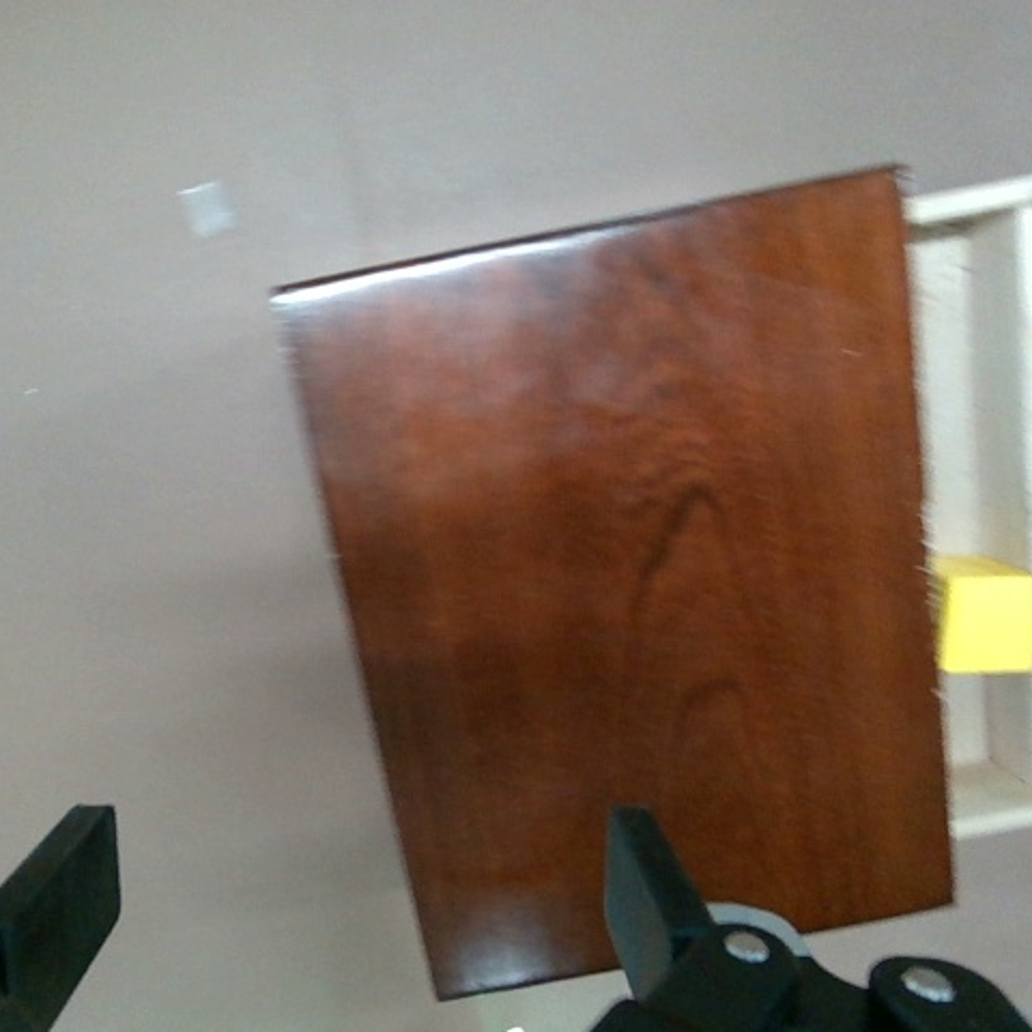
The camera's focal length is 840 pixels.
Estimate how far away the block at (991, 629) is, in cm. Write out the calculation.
Actual size ≈ 5.8 cm
Edge pixels: (991, 560), (991, 674)
Size in pixels = 674 - 560 = 114 px
Distance from the camera = focal length * actual size / size in pixels = 840 * 5.8 / 114 = 42.7 cm
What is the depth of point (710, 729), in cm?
37.5
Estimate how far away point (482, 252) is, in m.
0.333
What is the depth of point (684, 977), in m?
0.102
